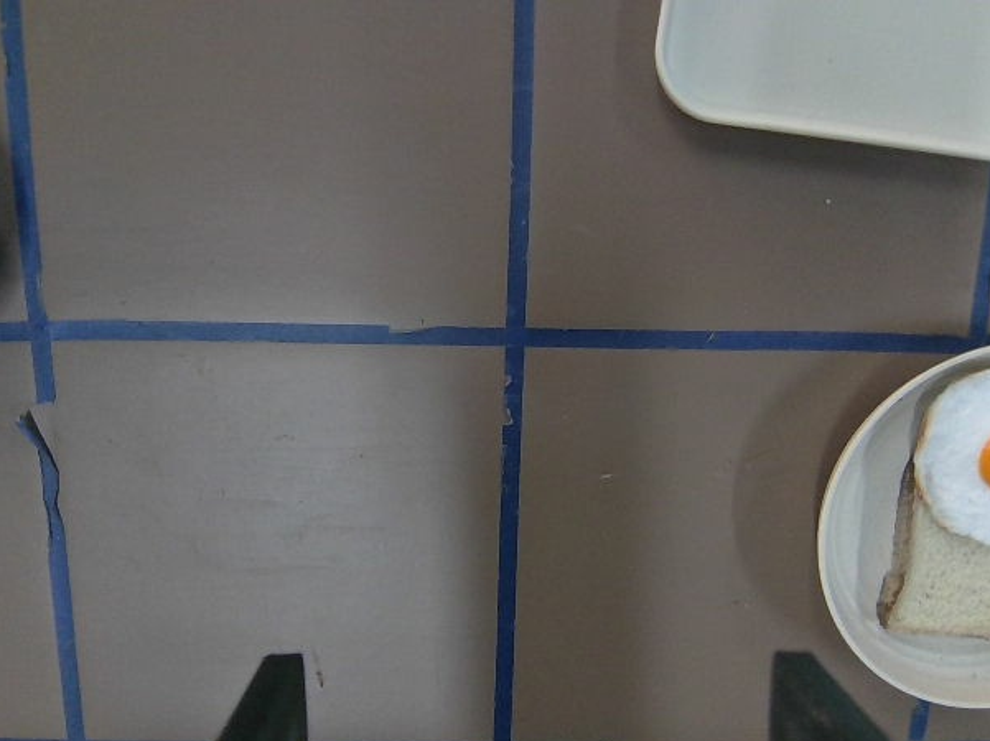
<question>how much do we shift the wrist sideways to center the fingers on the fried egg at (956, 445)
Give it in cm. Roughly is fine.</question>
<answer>Right by 23 centimeters.</answer>
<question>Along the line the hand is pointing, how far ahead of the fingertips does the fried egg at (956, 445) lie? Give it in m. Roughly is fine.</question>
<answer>0.22 meters.</answer>
